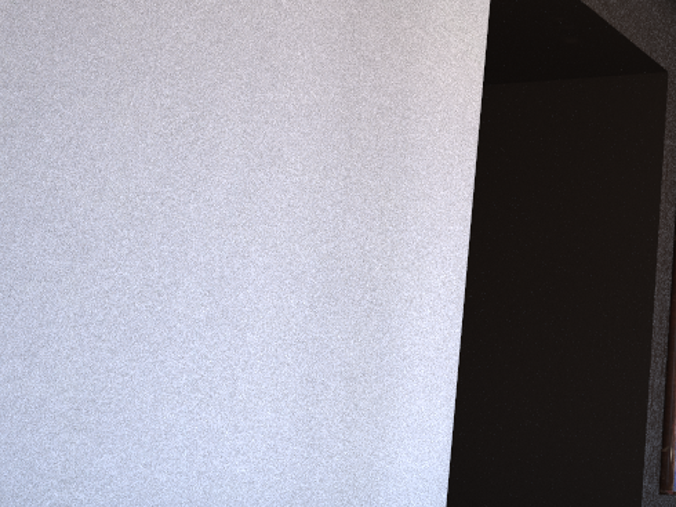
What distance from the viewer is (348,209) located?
3.02 m

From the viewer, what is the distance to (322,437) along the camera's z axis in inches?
116

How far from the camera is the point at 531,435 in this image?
4.96 metres

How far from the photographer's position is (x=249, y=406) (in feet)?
8.91

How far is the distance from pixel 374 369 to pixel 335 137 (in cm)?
61

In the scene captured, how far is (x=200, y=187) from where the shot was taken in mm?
2572

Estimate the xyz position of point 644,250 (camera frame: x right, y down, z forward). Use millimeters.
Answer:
(1208, -12, 4807)

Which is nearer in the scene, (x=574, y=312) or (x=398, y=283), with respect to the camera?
(x=398, y=283)

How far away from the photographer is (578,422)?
4.85 meters

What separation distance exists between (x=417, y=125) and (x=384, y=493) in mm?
975

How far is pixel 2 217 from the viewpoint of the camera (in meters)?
2.15

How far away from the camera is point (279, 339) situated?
280cm

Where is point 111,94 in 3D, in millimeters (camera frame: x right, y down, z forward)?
(-438, -306, 2354)

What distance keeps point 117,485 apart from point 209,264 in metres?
0.50

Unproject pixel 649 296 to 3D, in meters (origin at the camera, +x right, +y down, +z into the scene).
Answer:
(1.21, 0.17, 4.77)

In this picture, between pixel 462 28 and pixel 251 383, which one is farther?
pixel 462 28

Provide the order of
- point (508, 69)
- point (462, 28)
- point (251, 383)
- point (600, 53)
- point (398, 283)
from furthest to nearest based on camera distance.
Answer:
point (508, 69) > point (600, 53) > point (462, 28) > point (398, 283) > point (251, 383)

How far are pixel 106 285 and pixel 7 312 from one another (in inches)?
9.6

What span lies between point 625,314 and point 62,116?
3.08 meters

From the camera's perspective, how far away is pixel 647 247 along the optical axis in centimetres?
480

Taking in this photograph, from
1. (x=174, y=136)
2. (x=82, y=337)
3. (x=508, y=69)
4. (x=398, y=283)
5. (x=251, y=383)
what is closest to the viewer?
(x=82, y=337)

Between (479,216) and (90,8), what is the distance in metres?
3.15
